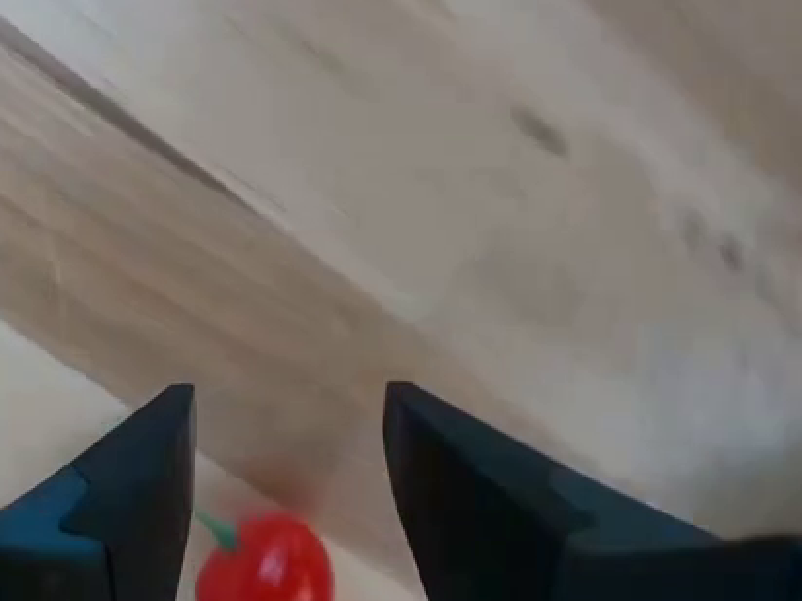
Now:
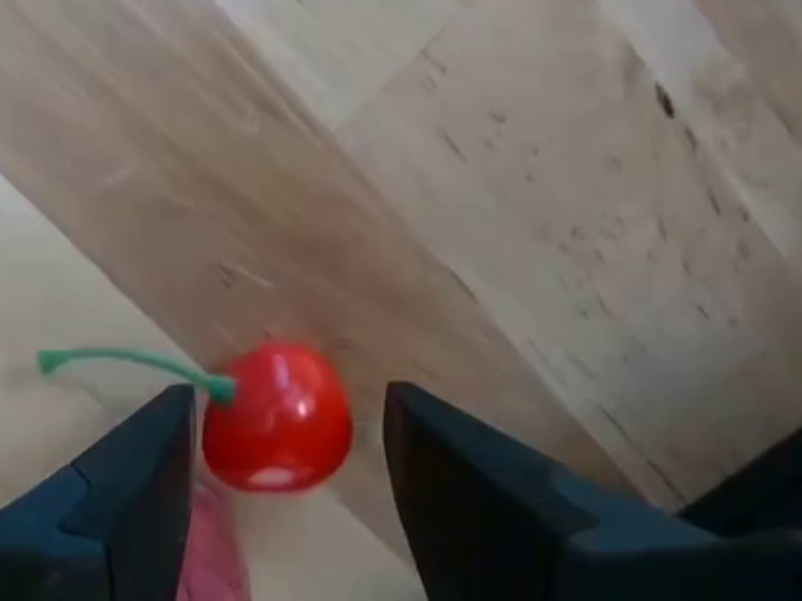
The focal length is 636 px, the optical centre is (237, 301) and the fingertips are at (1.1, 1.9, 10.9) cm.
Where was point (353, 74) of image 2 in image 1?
[419, 275]
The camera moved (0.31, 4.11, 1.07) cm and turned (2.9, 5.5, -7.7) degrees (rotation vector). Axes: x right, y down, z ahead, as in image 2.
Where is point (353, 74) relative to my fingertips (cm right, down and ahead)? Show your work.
Same point in image 1: (419, 275)
Lens distortion: small
With the camera's turn undone = (419, 275) rotated by (-2.9, -5.5, 7.7) degrees = (354, 327)
Disparity in y = 327 - 74 = 253 px
Pixels from centre = 327 - 301 = 26 px
Depth = (focal length * move down - pixels from centre * move ahead) / disparity = (636 * 4.11 - 26 * 1.07) / 253 = (2613.96 - 27.82) / 253 = 2586.14 / 253 = 10.2 cm
Right of the camera = (x - centre x) * depth / focal length = (353 - 237) * 10.2 / 636 = 1.9 cm
Down from the camera = (y - centre y) * depth / focal length = (74 - 301) * 10.2 / 636 = -3.6 cm
Offset = (right, down, depth) - fingertips = (1.9, -3.6, 10.2) - (1.1, 1.9, 10.9) = (0.8, -5.5, -0.7) cm
Between the fingers? no
